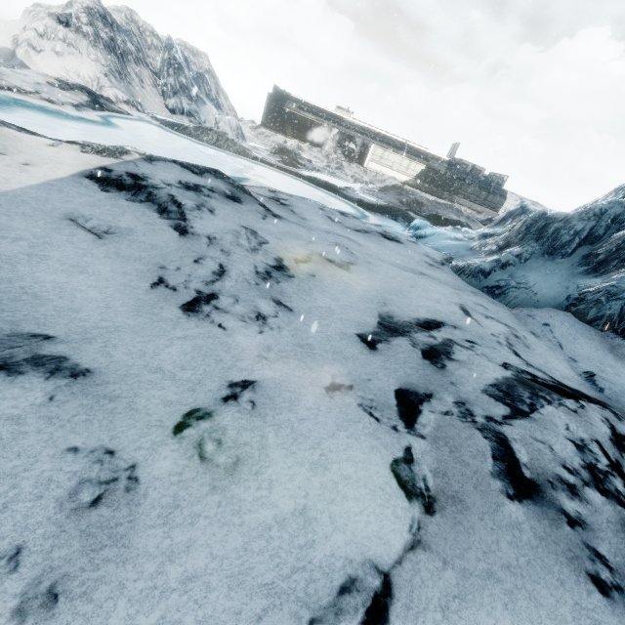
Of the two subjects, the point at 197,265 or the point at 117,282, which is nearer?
the point at 117,282

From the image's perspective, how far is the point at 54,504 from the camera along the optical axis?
1.93 metres

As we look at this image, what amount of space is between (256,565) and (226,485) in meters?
0.56

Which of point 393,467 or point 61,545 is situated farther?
point 393,467

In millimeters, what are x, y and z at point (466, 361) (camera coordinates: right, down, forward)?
(2521, 808, 5121)

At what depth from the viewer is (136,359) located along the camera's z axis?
324 cm

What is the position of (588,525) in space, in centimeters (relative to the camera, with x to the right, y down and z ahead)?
(269, 208, 305)

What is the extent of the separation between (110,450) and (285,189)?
16.1 meters

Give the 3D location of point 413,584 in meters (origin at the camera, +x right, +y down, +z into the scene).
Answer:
(0.73, 1.97, 2.26)

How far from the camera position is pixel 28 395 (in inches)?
97.4

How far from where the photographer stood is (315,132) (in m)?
38.8

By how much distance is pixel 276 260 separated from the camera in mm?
6543

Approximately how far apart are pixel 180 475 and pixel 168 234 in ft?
15.6

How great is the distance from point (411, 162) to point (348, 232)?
111ft

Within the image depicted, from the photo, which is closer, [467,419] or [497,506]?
[497,506]

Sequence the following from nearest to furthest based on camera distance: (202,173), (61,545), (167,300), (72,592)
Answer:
(72,592)
(61,545)
(167,300)
(202,173)

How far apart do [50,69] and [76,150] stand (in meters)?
19.1

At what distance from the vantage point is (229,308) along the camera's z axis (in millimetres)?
4523

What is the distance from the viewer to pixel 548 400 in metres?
4.56

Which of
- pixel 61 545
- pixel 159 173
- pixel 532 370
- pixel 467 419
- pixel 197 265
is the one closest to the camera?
pixel 61 545

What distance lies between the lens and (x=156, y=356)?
3.36 meters

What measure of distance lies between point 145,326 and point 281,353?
1674mm

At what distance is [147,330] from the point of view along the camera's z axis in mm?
3703
